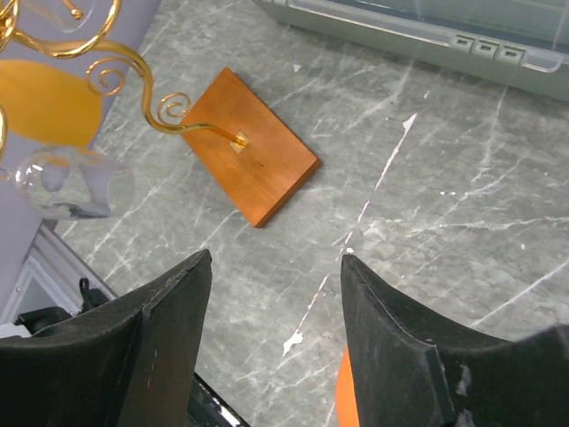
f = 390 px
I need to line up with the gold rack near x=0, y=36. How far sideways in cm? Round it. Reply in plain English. 19 cm to the left to line up with the gold rack near x=0, y=36.
